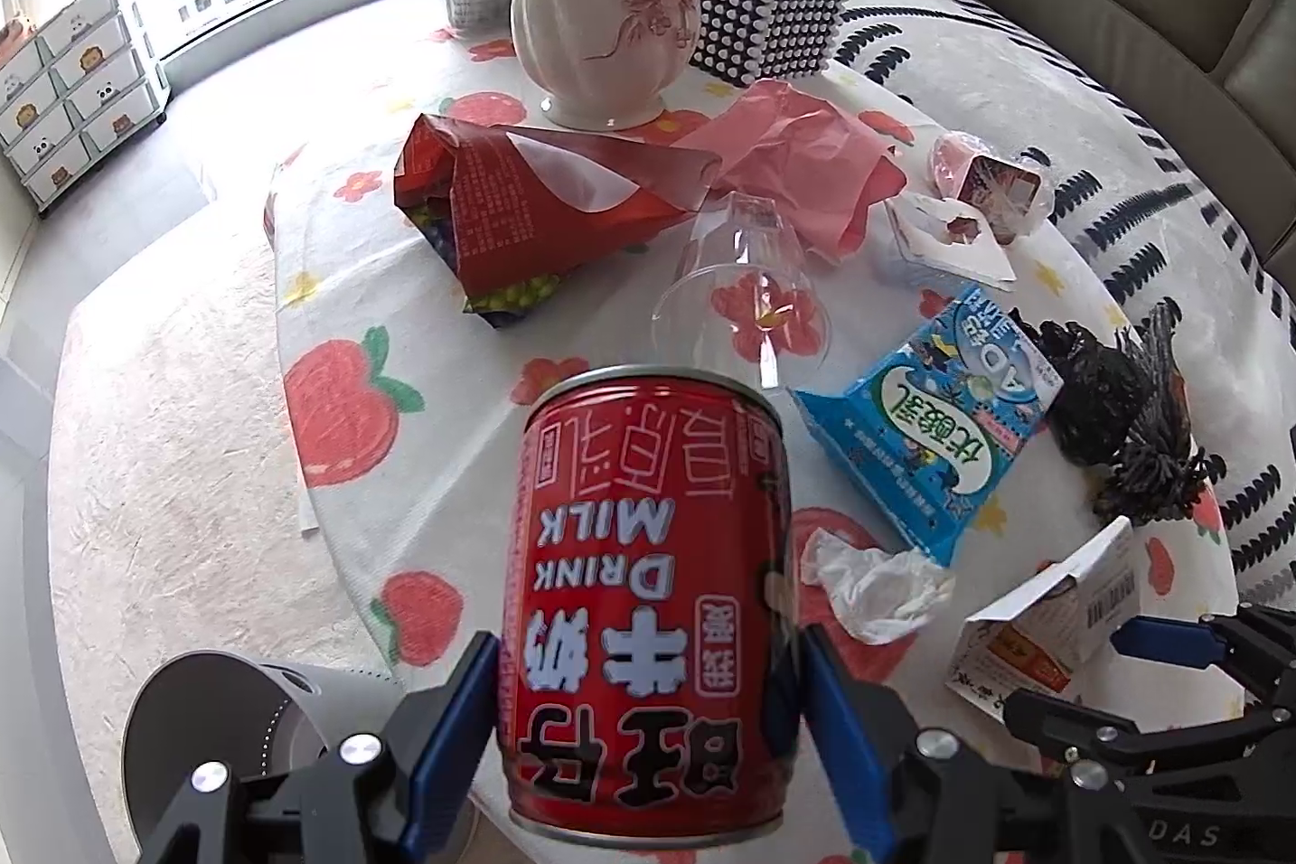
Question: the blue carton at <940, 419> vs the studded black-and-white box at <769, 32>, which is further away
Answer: It would be the studded black-and-white box.

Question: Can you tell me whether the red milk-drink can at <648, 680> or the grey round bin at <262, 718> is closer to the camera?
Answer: The red milk-drink can.

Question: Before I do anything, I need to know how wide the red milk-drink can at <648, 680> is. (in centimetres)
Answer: Maybe 5.0 cm.

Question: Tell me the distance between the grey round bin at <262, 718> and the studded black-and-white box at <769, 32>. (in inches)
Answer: Close to 29.7 in.

